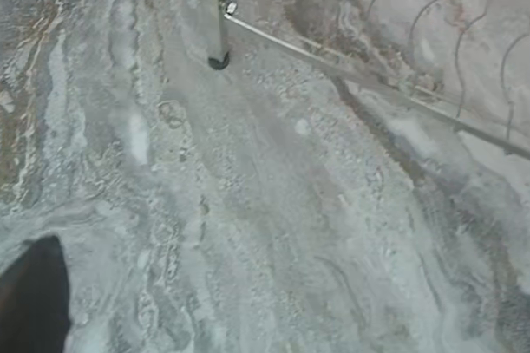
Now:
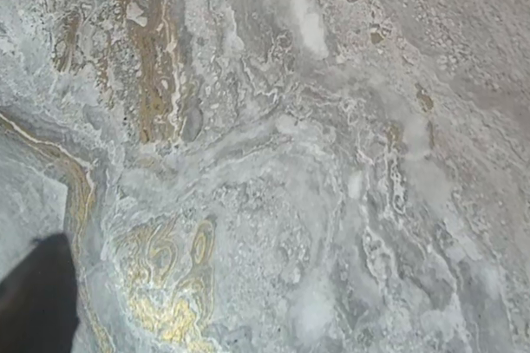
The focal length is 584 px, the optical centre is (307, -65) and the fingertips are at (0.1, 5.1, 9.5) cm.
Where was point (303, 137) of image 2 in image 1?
[114, 219]
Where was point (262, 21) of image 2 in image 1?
[105, 128]
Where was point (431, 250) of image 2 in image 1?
[183, 310]
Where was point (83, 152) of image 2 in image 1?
out of view
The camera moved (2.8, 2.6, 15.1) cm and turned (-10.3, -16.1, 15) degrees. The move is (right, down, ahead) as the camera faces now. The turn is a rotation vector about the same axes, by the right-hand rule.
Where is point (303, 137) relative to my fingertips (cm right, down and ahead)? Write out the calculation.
Same point in image 1: (114, 219)
Lens distortion: small, but non-square pixels can throw off triangulation
Estimated depth ≈ 26.6 cm
Right of the camera ≈ -0.2 cm
Down from the camera ≈ 8.6 cm
From the fingertips = (right, down, depth) - fingertips = (-0.2, 8.6, 26.6) - (0.1, 5.1, 9.5) = (-0.3, 3.5, 17.1) cm
Would the fingertips close on that exact spot? no
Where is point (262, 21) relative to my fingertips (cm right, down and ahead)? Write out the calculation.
Same point in image 1: (105, 128)
Lens distortion: small, but non-square pixels can throw off triangulation
Estimated depth ≈ 29.2 cm
Right of the camera ≈ -2.2 cm
Down from the camera ≈ 4.0 cm
From the fingertips = (right, down, depth) - fingertips = (-2.2, 4.0, 29.2) - (0.1, 5.1, 9.5) = (-2.3, -1.1, 19.7) cm
Would the fingertips close on that exact spot? no
